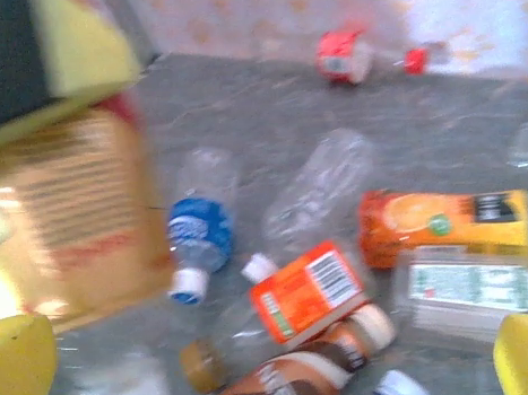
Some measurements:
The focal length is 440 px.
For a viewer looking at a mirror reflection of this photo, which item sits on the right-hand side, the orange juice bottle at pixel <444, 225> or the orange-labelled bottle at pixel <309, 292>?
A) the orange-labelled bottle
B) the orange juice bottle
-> A) the orange-labelled bottle
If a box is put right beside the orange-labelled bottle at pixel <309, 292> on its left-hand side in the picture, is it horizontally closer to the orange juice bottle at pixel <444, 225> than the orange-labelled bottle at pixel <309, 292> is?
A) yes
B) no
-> B) no
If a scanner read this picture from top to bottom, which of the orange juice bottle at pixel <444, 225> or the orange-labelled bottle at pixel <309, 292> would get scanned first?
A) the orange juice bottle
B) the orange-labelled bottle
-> A) the orange juice bottle
